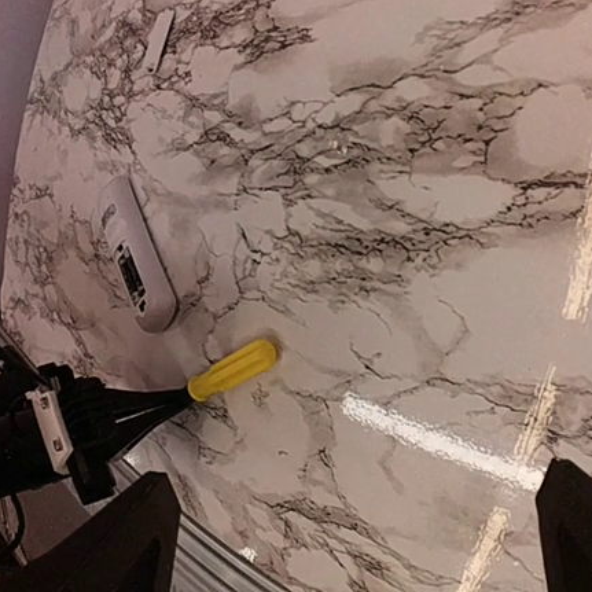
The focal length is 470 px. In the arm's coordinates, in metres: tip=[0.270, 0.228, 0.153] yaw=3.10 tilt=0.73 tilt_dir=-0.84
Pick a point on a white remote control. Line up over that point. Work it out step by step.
White remote control: pixel (132, 249)
Spot straight below the gripper: (511, 371)
Error right in the picture ≈ -0.285 m
Error up in the picture ≈ 0.068 m
Picture right, in the arm's axes = (cos(yaw), sin(yaw)) = (cos(3.10), sin(3.10)) = (-0.999, 0.042)
Picture up, in the arm's axes = (-sin(yaw), cos(yaw)) = (-0.042, -0.999)
Move = error right * picture right + error up * picture up = -0.285 * (-0.999, 0.042) + 0.068 * (-0.042, -0.999) = (0.282, -0.080) m
Goal = tip + move = (0.270, 0.228) + (0.282, -0.080) = (0.552, 0.148) m
Length of the move = sqrt(0.282^2 + (-0.080)^2) = 0.293 m
Lined up already (within 0.02 m)? 0.293 >= 0.02, so no
